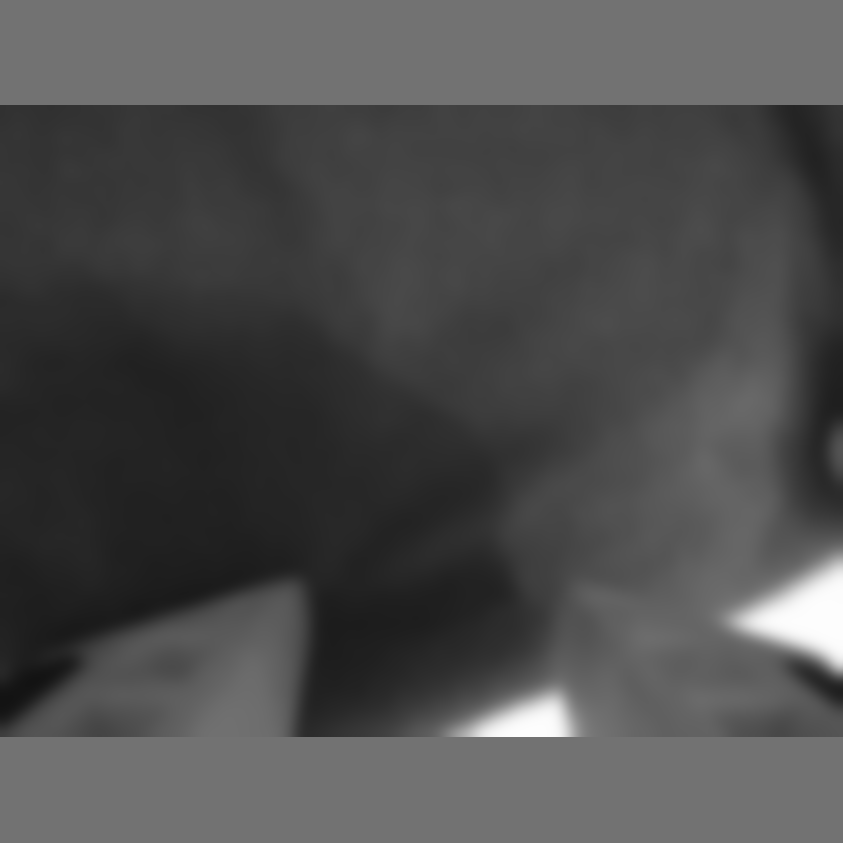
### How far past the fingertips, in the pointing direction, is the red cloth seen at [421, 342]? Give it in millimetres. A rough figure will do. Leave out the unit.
20

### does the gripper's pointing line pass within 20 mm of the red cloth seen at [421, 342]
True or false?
false

